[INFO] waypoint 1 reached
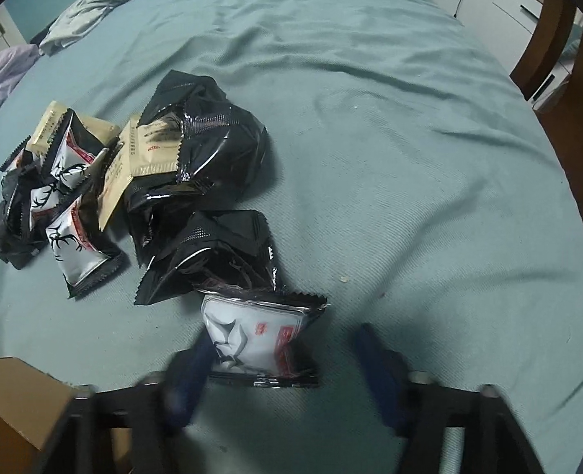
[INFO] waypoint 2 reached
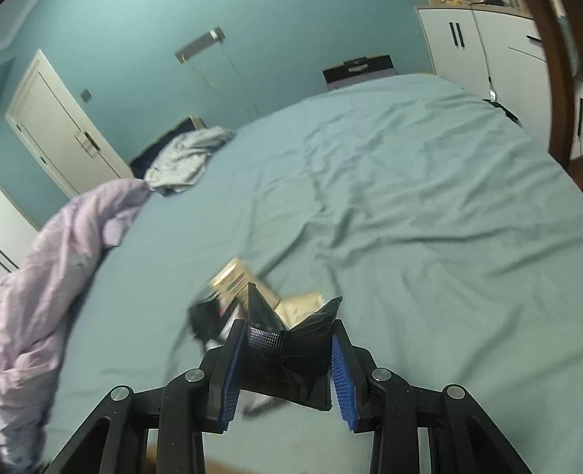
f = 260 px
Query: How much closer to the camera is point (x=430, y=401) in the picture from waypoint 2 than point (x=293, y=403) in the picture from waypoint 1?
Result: 48 mm
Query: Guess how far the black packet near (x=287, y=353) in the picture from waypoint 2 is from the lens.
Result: around 110 mm
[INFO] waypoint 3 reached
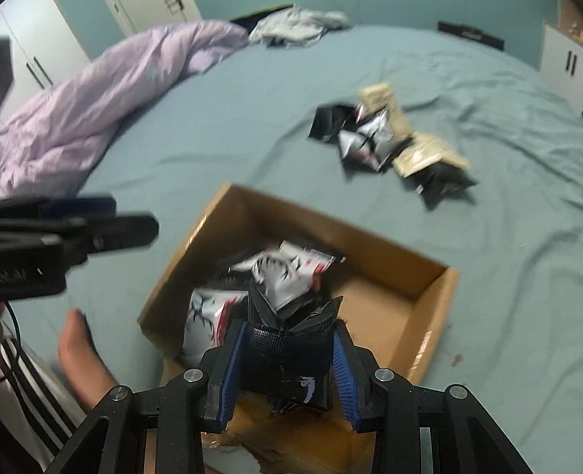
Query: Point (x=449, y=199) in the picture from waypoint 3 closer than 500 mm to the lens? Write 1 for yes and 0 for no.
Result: 1
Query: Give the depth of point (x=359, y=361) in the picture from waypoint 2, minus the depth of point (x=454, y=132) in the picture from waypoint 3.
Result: -199 mm
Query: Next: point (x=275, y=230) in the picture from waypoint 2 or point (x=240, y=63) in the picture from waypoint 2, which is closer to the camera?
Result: point (x=275, y=230) in the picture from waypoint 2
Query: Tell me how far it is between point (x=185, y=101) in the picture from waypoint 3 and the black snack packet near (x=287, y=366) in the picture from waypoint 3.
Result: around 611 mm
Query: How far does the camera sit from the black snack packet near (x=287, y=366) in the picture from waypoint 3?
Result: around 107 mm
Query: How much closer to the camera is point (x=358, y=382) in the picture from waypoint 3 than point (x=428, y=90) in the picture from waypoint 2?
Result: 450 mm
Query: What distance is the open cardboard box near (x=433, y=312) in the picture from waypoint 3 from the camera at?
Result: around 123 mm
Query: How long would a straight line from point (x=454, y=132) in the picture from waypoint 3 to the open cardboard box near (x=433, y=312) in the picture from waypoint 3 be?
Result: around 278 mm
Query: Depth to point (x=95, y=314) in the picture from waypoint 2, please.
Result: around 471 mm
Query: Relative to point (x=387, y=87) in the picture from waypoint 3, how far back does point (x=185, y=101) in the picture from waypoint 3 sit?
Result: around 243 mm
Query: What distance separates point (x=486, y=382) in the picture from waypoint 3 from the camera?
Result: around 139 mm
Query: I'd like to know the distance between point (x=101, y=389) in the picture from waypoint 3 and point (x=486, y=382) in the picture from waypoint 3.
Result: around 374 mm
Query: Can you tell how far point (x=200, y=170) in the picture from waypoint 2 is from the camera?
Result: around 694 mm
